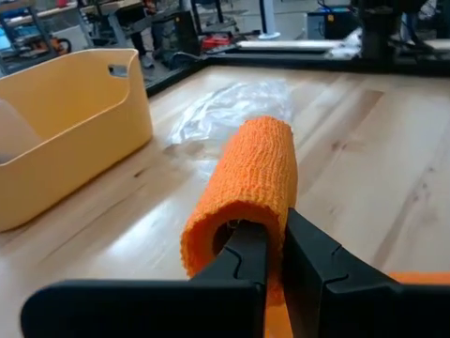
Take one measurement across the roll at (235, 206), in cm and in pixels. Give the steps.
Actual size: about 2.8 cm
Edge pixels: (199, 202), (287, 213)
Size in pixels = sqrt((287 - 199)^2 + (213 - 202)^2) = 89 px
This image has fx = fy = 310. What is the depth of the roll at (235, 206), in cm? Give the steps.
Distance from the camera = focal length * actual size / size in pixels = 310 * 2.8 / 89 = 9.8 cm
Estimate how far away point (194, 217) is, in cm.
9.3
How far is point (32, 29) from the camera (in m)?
4.032
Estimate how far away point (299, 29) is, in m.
3.803
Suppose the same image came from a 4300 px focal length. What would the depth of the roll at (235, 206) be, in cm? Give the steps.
Distance from the camera = focal length * actual size / size in pixels = 4300 * 2.8 / 89 = 135.3 cm
